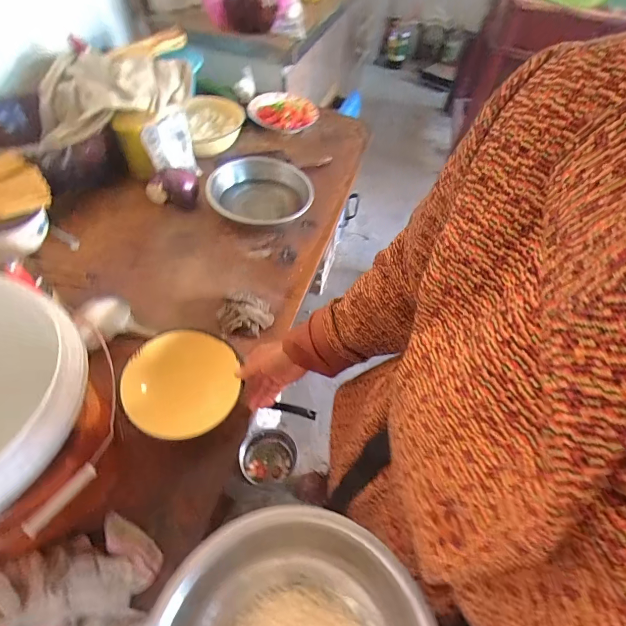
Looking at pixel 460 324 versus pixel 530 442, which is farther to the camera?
pixel 460 324

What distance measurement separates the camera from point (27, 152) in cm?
73.3

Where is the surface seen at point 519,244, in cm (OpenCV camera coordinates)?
(11.8, -3.9, 21.4)

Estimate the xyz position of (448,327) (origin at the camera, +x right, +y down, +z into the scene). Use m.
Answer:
(0.093, 0.010, 0.258)

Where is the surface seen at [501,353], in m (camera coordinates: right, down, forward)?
(0.097, 0.021, 0.193)

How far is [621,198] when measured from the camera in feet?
0.49

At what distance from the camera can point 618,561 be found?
13.8 centimetres

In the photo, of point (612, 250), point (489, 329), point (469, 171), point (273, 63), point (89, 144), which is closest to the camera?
point (612, 250)

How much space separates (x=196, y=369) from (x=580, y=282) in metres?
0.52

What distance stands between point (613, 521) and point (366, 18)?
2.79m

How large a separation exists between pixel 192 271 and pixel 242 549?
0.59m

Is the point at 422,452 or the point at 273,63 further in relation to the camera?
the point at 273,63

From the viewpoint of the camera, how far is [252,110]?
110.6cm

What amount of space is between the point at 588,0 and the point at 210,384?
2.03m

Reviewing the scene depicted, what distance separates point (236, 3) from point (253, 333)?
3.113 ft

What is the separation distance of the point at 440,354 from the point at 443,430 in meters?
0.05

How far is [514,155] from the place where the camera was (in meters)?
0.21

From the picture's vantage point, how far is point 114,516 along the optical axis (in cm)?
48.4

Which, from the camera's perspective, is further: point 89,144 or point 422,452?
point 89,144

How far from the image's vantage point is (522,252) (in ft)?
0.70

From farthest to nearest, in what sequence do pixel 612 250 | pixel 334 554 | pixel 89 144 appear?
pixel 89 144 > pixel 334 554 > pixel 612 250

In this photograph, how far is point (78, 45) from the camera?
957mm

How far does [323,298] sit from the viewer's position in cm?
156.3
